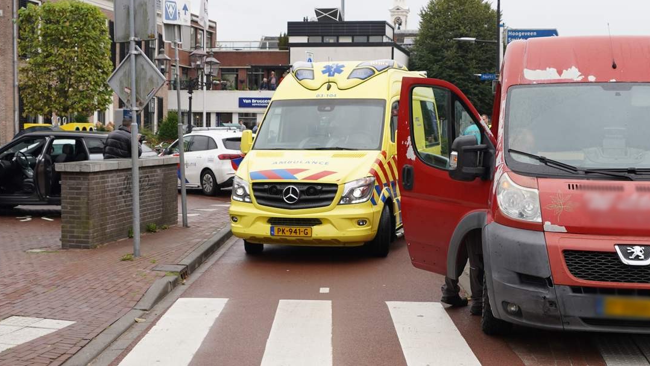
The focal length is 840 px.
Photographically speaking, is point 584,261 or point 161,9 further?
point 161,9

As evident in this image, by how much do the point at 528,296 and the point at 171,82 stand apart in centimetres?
4584

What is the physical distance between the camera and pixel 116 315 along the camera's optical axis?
288 inches

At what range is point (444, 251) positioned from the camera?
726 cm

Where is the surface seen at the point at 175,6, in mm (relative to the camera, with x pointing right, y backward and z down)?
(-4575, -25870, -5422)

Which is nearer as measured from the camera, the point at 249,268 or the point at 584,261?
the point at 584,261

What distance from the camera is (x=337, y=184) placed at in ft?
33.1

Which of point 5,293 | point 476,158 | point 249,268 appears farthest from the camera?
point 249,268

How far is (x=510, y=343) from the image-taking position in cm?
645

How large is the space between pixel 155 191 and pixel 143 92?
254 centimetres

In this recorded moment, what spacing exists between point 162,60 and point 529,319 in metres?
40.2

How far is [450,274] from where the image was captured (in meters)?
7.10

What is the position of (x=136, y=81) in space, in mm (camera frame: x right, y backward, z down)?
(-2454, -11002, -1320)

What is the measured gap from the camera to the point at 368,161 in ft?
34.8

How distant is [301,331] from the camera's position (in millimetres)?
6878

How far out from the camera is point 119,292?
27.1ft

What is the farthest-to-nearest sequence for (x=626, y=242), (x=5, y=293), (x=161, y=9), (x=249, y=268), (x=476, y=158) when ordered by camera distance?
(x=161, y=9)
(x=249, y=268)
(x=5, y=293)
(x=476, y=158)
(x=626, y=242)

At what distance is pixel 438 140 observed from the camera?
27.1 ft

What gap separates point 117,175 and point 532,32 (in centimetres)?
1715

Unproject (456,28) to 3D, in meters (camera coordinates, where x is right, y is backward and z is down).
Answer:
(9.78, -61.84, -11.45)

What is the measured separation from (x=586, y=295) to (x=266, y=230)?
5.34 m

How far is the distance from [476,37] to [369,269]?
2106 inches

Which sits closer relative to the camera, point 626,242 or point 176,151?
point 626,242
